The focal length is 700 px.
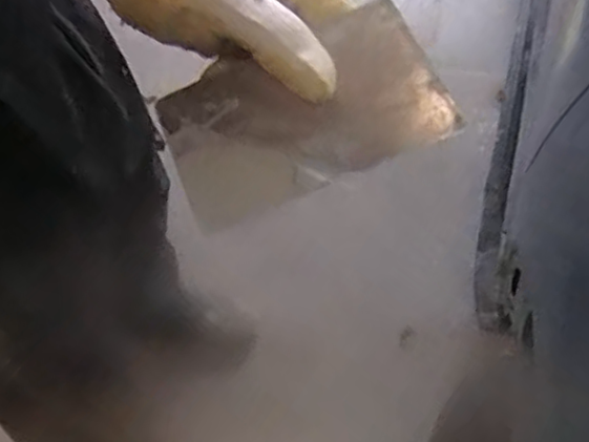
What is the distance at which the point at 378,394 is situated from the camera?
1260mm

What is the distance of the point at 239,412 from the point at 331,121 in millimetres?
988

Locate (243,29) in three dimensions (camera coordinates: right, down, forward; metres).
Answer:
(-0.023, -0.088, 0.322)

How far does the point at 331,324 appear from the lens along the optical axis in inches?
51.11

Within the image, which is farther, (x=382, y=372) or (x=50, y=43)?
(x=382, y=372)

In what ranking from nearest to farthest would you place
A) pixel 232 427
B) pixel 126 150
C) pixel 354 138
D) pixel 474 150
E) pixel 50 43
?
1. pixel 354 138
2. pixel 50 43
3. pixel 126 150
4. pixel 232 427
5. pixel 474 150

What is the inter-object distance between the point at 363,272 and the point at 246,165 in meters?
0.970

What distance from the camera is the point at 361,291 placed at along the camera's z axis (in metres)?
1.300

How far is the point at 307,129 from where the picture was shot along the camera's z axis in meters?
0.344

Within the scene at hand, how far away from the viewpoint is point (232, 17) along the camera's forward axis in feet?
1.050

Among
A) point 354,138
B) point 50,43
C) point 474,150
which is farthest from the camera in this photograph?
point 474,150

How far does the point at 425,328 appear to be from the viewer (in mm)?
1263

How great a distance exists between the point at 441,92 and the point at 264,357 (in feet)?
3.331

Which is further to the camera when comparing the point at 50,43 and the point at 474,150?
the point at 474,150

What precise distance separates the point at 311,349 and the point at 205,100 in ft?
3.238

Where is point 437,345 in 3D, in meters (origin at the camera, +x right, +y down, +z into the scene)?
(0.256, 0.224, 1.253)

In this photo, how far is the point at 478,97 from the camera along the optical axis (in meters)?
1.486

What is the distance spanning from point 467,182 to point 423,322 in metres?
0.324

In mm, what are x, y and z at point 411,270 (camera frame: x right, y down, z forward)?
(215, 91, 1286)

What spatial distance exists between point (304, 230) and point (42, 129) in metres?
0.790

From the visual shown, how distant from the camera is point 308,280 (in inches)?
51.90

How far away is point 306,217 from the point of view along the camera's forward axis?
132.7 cm
